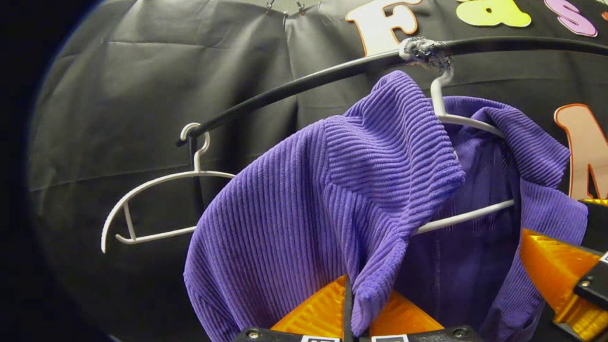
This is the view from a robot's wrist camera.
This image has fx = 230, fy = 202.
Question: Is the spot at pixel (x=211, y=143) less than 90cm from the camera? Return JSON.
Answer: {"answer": true}

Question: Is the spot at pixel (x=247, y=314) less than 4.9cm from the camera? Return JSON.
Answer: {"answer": false}

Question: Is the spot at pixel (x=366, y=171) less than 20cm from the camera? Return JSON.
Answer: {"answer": true}

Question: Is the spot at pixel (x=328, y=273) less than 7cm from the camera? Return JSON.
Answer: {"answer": false}

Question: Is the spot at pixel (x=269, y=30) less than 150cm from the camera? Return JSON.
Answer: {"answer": true}

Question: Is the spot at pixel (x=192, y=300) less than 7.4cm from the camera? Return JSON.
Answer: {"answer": false}

